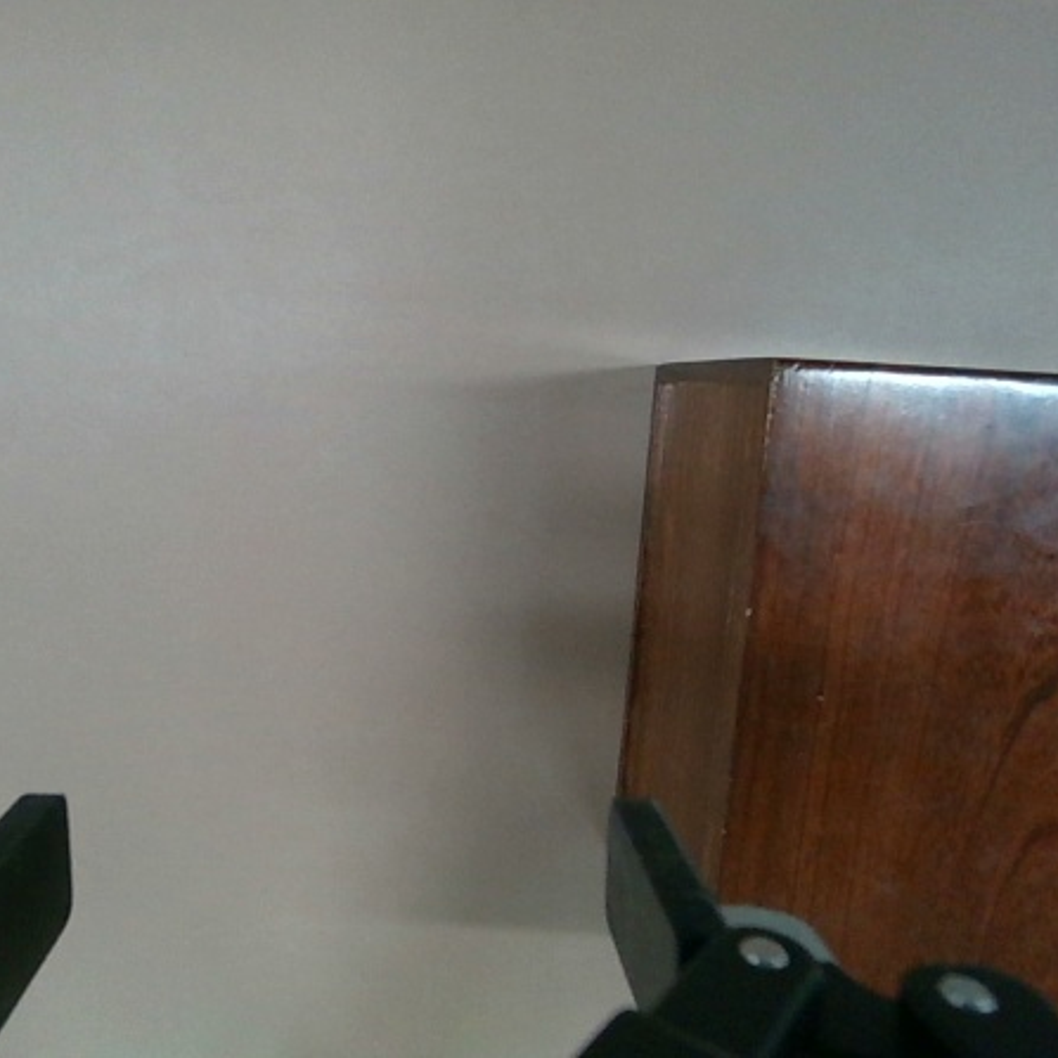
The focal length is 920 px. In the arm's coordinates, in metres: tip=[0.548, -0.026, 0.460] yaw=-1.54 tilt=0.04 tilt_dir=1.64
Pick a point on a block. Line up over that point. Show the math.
Block: pixel (886, 720)
Spot straight below the gripper: (409, 530)
Gap right in the image ≈ 0.222 m
Gap up in the image ≈ -0.066 m
Image right, in the arm's axes = (cos(yaw), sin(yaw)) = (cos(-1.54), sin(-1.54)) = (0.031, -1.000)
Image up, in the arm's axes = (-sin(yaw), cos(yaw)) = (1.000, 0.031)
Move = gap right · image right + gap up · image up = 0.222 · (0.031, -1.000) + (-0.066) · (1.000, 0.031) = (-0.059, -0.224) m
Target = tip + move = (0.548, -0.026) + (-0.059, -0.224) = (0.489, -0.250) m
Length of the move = √((-0.059)² + (-0.224)²) = 0.232 m
Lined up before the move (within 0.02 m)? 0.232 ≥ 0.02, so no
